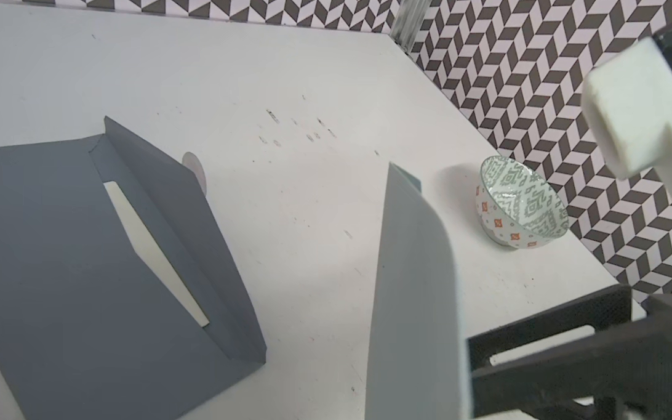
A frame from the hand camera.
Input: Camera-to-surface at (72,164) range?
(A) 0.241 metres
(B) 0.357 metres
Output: B
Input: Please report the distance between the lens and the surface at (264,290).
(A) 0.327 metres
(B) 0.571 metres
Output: A
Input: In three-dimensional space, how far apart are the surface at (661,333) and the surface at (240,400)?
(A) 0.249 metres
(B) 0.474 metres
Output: A
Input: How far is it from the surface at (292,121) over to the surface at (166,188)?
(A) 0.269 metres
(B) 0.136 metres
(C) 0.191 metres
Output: C
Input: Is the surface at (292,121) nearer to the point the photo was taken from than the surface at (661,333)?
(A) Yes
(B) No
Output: B
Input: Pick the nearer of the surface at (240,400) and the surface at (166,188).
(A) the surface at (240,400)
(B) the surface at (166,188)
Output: A
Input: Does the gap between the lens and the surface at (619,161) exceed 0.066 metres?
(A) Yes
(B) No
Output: A
